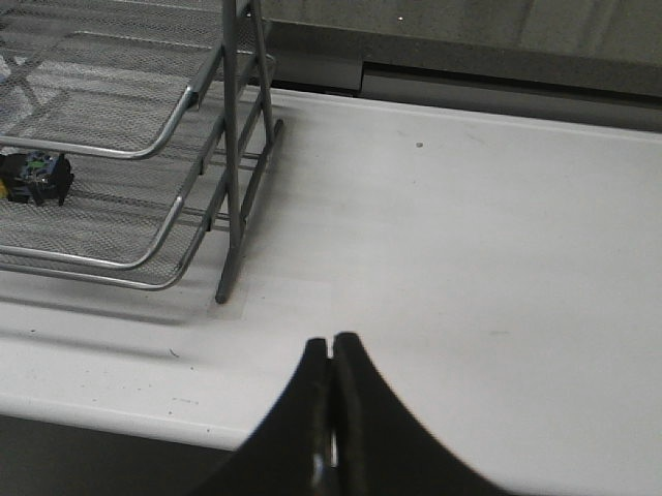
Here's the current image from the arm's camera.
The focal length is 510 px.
### what depth is pixel [304, 39] at
~0.641 meters

### Does pixel [202, 306] or pixel [267, 231] sit farther from the camera?
Pixel [267, 231]

### So how far is pixel [330, 278] from pixel [403, 323]?
~0.081 meters

